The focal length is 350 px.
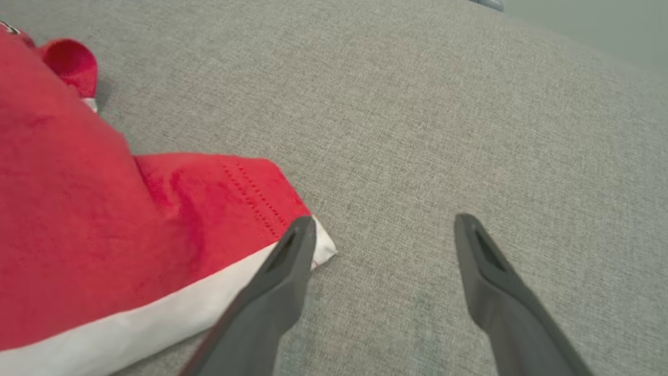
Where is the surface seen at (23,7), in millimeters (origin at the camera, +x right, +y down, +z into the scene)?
(-194, -113, 230)

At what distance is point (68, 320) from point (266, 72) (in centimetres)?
15.1

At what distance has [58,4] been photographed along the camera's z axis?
23.2 centimetres

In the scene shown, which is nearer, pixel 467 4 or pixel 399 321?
pixel 399 321

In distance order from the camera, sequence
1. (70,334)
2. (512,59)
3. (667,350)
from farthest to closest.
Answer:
(512,59) > (667,350) > (70,334)

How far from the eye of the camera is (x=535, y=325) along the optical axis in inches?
2.51

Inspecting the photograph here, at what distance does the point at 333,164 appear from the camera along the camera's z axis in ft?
0.59

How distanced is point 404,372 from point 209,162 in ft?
0.38

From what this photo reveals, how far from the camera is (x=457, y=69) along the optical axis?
229 millimetres

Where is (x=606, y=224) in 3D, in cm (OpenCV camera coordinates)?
(14.8, 2.0, 17.3)

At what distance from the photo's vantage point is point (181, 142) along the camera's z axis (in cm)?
18.0

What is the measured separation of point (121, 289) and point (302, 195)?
8.0 cm

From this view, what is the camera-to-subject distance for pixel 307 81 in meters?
0.21

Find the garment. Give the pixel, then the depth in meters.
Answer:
(25, 241), 0.126 meters

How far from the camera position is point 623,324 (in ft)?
0.48

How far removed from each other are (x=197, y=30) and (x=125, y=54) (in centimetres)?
4.4

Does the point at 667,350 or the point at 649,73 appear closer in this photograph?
the point at 667,350

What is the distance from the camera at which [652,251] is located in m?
0.17
